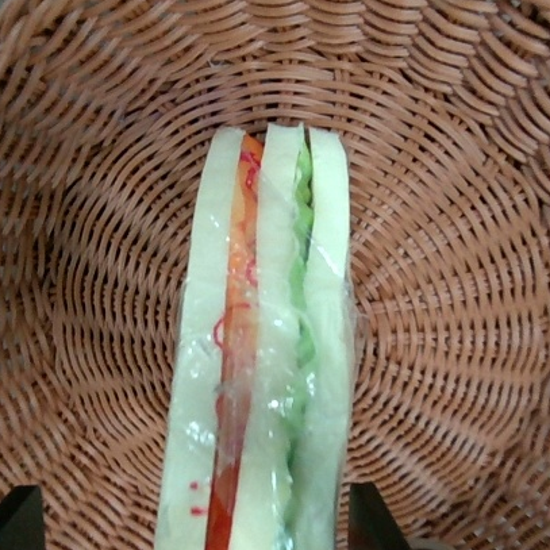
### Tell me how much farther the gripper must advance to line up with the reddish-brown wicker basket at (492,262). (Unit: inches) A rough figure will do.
2 in.

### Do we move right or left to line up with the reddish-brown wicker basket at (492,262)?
Right.

